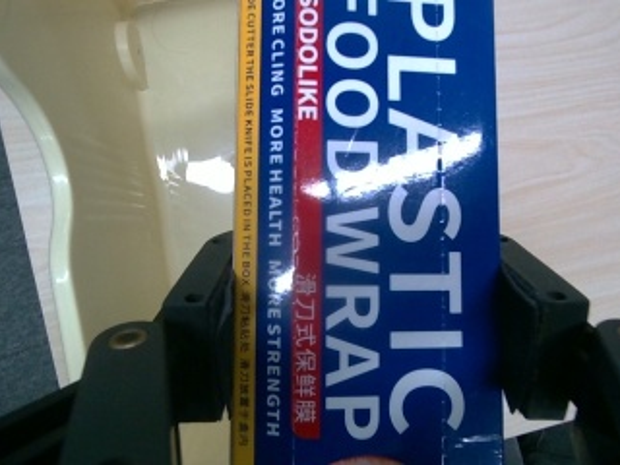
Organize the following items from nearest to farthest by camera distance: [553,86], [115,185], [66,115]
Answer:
[66,115]
[115,185]
[553,86]

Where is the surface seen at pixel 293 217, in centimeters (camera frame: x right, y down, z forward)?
(-0.3, -0.3, 8.4)

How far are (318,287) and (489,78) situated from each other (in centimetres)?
5.8

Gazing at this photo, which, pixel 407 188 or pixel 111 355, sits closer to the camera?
pixel 111 355

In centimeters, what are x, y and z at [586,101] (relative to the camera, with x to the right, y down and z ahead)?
(26.1, -12.4, 39.0)

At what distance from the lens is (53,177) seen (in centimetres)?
20.9

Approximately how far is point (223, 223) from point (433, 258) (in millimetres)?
286

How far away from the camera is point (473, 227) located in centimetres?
8.6

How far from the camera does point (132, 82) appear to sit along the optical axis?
1.095ft

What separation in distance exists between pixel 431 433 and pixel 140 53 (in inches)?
14.15

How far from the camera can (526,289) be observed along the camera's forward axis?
0.078 meters

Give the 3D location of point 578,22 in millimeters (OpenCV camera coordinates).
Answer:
(252, -198, 389)

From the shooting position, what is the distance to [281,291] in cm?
8.3

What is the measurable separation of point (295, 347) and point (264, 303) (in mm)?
11

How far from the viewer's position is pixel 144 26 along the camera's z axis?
348 millimetres

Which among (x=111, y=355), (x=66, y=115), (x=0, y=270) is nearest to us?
(x=111, y=355)

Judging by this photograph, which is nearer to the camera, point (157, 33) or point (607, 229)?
point (157, 33)

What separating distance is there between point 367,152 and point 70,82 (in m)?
0.219

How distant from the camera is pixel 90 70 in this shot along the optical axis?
26.4 centimetres

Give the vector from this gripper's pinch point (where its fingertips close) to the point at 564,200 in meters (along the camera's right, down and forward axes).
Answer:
(0.228, -0.038, 0.276)

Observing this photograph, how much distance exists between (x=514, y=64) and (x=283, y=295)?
394 millimetres

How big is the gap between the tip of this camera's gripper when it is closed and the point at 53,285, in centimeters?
16.0

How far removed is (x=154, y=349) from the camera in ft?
0.211

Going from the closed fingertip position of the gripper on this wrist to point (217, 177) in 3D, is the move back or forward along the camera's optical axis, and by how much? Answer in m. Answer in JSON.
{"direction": "forward", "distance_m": 0.239}

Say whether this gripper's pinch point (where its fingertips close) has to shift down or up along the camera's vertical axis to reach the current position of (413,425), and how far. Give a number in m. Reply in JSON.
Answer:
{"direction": "down", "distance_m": 0.030}

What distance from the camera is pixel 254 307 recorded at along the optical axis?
0.272 feet

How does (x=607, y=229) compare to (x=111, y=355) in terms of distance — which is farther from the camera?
(x=607, y=229)
